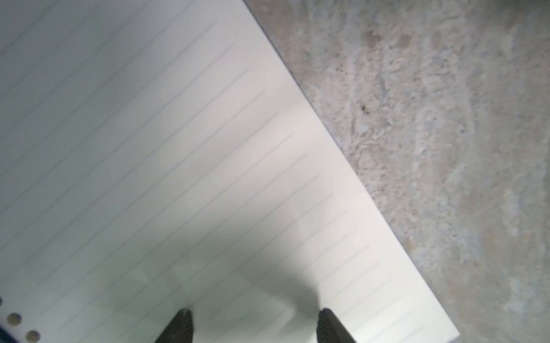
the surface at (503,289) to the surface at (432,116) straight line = 85 mm
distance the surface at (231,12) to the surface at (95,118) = 62 mm
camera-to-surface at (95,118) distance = 81 mm
